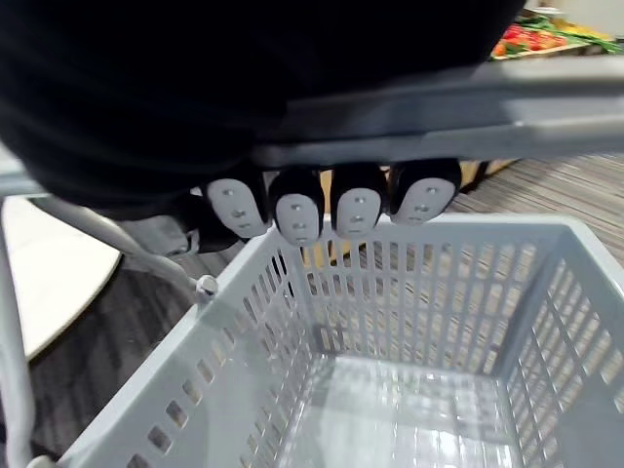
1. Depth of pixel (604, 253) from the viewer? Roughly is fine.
18 centimetres
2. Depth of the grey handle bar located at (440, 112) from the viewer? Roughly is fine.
6 centimetres
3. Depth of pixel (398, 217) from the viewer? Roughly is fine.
8 centimetres
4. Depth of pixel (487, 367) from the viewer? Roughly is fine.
30 centimetres
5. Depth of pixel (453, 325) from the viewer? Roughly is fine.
33 centimetres
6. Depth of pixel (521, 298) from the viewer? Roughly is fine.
25 centimetres
